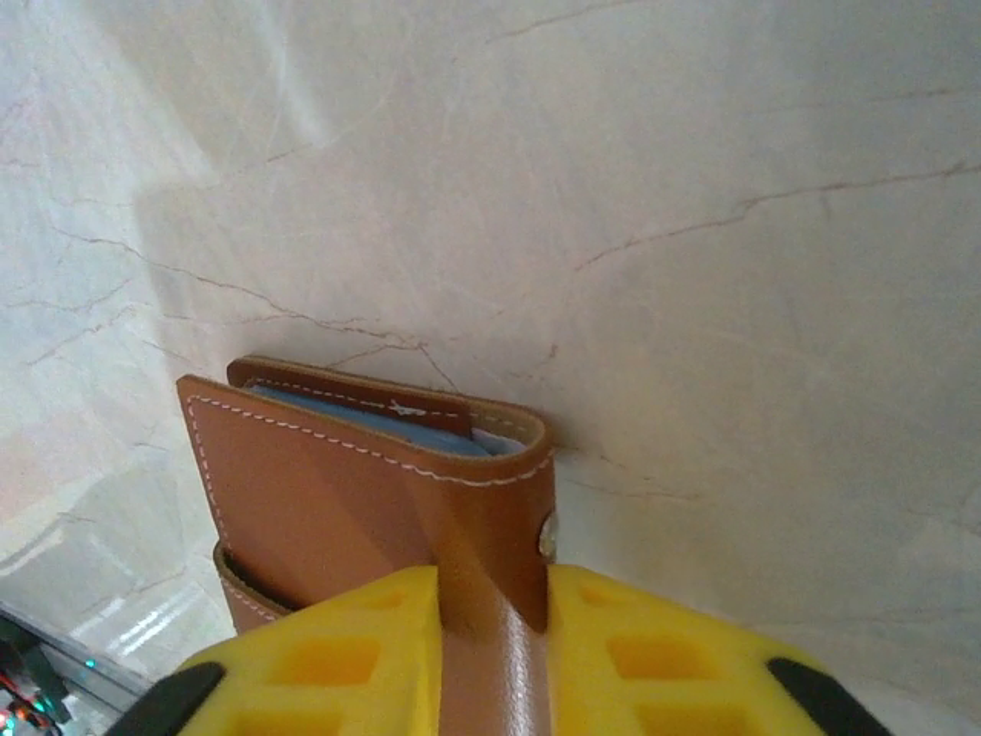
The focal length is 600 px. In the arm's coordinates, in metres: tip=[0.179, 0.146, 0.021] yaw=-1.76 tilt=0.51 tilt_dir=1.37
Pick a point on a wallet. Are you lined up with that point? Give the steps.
Wallet: at (342, 479)
Where the gripper would land: (492, 597)
Error right in the image ~ -0.024 m
Error up in the image ~ 0.016 m
Image right, in the arm's axes = (cos(yaw), sin(yaw)) = (cos(-1.76), sin(-1.76)) = (-0.188, -0.982)
Image up, in the arm's axes = (-sin(yaw), cos(yaw)) = (0.982, -0.188)
Move = error right * image right + error up * image up = -0.024 * (-0.188, -0.982) + 0.016 * (0.982, -0.188) = (0.020, 0.021) m
New position = tip + move = (0.179, 0.146) + (0.020, 0.021) = (0.199, 0.167) m
Distance to move = sqrt(0.020**2 + 0.021**2) = 0.029 m
Lined up (within 0.02 m)? 0.029 >= 0.02, so no
